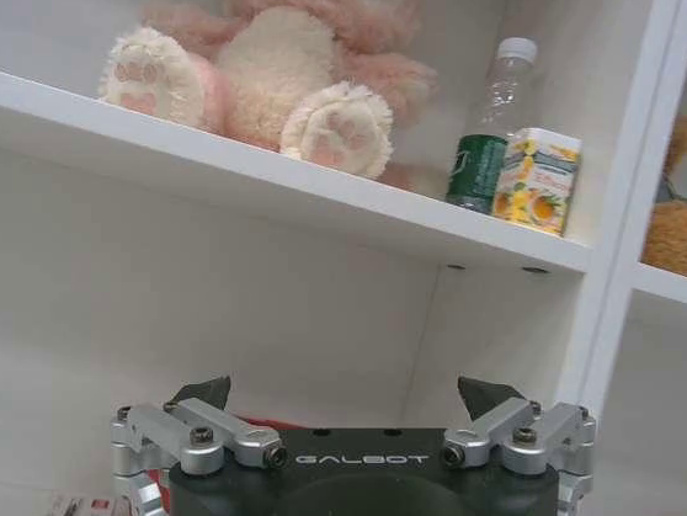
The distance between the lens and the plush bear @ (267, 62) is 38 cm.
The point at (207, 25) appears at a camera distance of 40 cm.
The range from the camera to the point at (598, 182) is 34 cm.
